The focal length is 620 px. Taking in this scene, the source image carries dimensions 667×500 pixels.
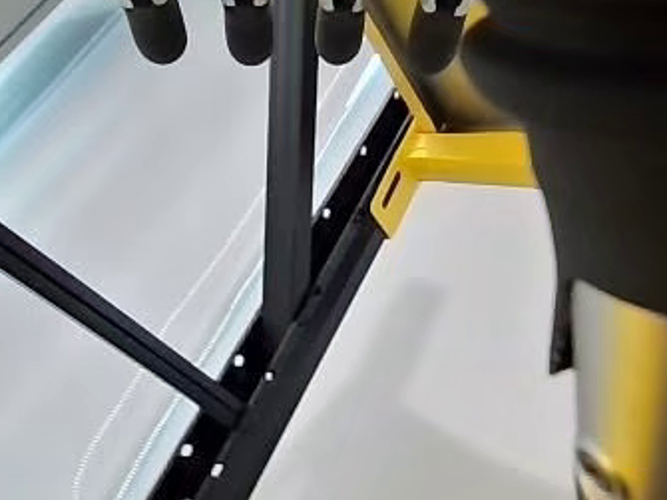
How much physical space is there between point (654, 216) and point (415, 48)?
0.498 feet

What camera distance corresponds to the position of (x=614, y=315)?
6.6cm

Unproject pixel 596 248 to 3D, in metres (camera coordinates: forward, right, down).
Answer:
(0.062, 0.025, 0.000)

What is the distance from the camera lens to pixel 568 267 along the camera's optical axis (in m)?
0.07

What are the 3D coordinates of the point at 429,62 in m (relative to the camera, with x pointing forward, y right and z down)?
(0.198, 0.030, -0.060)

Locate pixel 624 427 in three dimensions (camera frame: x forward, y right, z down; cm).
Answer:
(7.2, 3.1, 1.9)

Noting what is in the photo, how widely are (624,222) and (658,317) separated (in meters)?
0.01

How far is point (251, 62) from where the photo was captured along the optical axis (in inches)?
8.28

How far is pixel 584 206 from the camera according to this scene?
60 millimetres

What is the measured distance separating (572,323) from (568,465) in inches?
11.71

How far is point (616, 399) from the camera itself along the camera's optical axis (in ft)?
0.23

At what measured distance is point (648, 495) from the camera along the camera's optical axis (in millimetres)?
75

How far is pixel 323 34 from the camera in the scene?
0.20m

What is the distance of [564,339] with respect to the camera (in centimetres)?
7.7

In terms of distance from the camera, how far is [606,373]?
0.07m
